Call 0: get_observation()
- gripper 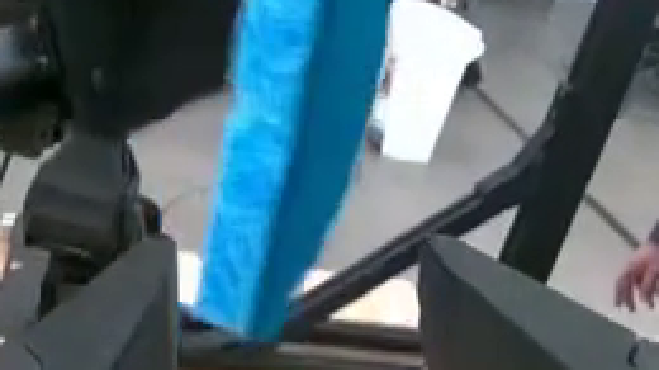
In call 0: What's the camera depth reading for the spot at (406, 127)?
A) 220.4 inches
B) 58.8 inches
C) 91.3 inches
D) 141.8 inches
D

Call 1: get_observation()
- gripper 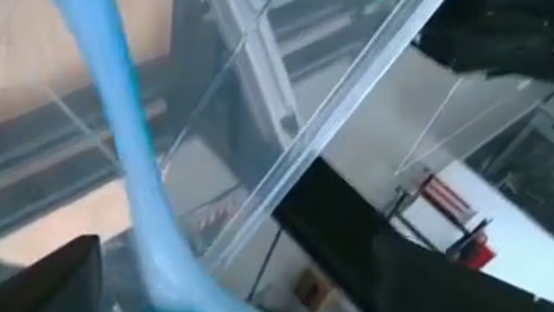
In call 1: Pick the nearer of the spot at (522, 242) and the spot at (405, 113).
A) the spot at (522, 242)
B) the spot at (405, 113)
B

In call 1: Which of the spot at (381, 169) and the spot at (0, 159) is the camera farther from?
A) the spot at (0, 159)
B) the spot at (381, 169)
B

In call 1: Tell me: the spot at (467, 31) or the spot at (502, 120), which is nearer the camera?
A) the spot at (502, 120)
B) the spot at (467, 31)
B

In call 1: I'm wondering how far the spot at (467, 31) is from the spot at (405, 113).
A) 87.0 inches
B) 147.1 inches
B

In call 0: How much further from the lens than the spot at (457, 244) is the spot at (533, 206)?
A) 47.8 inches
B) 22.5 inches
B

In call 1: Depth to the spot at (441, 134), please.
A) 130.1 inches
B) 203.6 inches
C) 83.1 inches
B

